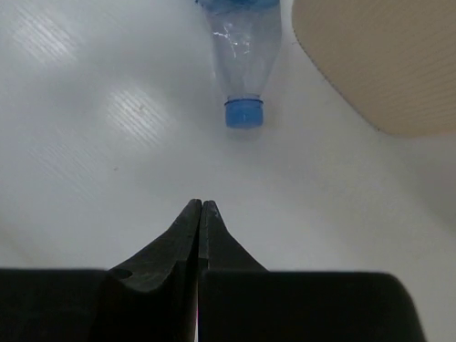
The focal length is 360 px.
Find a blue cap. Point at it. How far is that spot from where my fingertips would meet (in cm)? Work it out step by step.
Where the fingertips would meet: pixel (201, 208), depth ≈ 14.9 cm
Blue cap: pixel (243, 112), depth ≈ 29.9 cm
Forward = object depth − fingertip depth = 29.9 − 14.9 = 15.0 cm
Right of the fingertips ≈ 2.8 cm
Down from the fingertips ≈ -6.1 cm
Distance = √(forward² + right² + down²) = √(15.0² + 2.8² + (-6.1)²) = 16.4 cm
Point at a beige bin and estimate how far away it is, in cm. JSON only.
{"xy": [397, 23], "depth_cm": 22.1}
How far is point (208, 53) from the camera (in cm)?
34.0
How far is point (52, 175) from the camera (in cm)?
32.2
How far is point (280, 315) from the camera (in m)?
0.031
